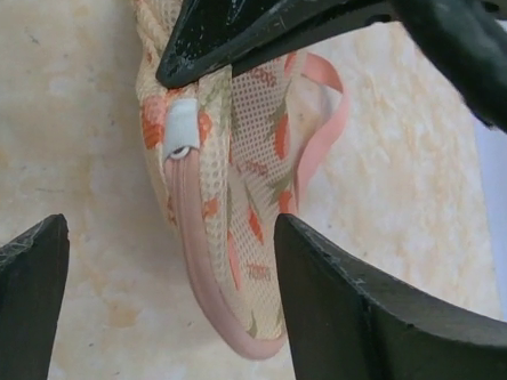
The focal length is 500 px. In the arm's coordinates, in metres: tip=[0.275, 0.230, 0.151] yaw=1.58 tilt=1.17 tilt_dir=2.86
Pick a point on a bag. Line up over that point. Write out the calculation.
Bag: pixel (202, 132)
Where the gripper would land: (28, 244)
Error right in the image ≈ 0.015 m
Error up in the image ≈ 0.033 m
Image right, in the arm's axes = (cos(yaw), sin(yaw)) = (cos(1.58), sin(1.58)) = (-0.009, 1.000)
Image up, in the arm's axes = (-sin(yaw), cos(yaw)) = (-1.000, -0.009)
Move = error right × image right + error up × image up = 0.015 × (-0.009, 1.000) + 0.033 × (-1.000, -0.009) = (-0.033, 0.015) m
Target = tip + move = (0.275, 0.230) + (-0.033, 0.015) = (0.242, 0.245) m
Distance to move = √((-0.033)² + 0.015²) = 0.036 m
Lined up to begin with (within 0.02 m)? 0.036 ≥ 0.02, so no
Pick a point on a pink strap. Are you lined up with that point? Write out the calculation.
Pink strap: pixel (320, 72)
Where the gripper would land: (28, 244)
Error right in the image ≈ 0.207 m
Error up in the image ≈ 0.136 m
Image right, in the arm's axes = (cos(yaw), sin(yaw)) = (cos(1.58), sin(1.58)) = (-0.009, 1.000)
Image up, in the arm's axes = (-sin(yaw), cos(yaw)) = (-1.000, -0.009)
Move = error right × image right + error up × image up = 0.207 × (-0.009, 1.000) + 0.136 × (-1.000, -0.009) = (-0.138, 0.206) m
Target = tip + move = (0.275, 0.230) + (-0.138, 0.206) = (0.137, 0.436) m
Distance to move = √((-0.138)² + 0.206²) = 0.248 m
Lined up (within 0.02 m)? 0.248 ≥ 0.02, so no
